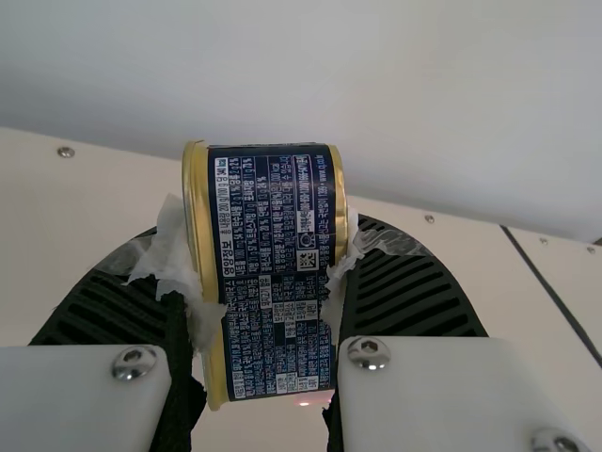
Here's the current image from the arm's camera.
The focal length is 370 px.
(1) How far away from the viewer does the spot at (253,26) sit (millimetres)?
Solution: 343
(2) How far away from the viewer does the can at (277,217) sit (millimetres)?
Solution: 105
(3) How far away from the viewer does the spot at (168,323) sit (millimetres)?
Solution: 83
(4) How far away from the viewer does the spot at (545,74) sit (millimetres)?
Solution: 405
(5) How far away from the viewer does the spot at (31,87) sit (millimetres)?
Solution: 347
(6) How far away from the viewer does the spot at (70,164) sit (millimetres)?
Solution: 322
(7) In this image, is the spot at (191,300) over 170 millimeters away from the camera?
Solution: no
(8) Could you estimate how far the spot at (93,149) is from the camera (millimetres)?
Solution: 344
